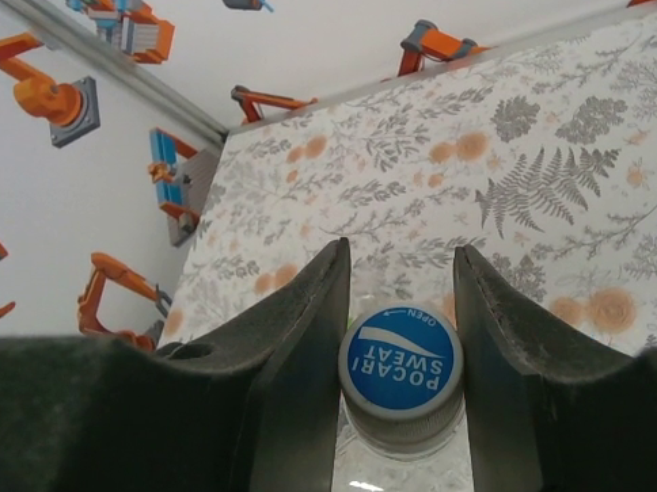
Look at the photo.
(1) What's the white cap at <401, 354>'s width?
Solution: 0.027 m
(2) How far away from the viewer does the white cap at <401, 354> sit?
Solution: 0.122 m
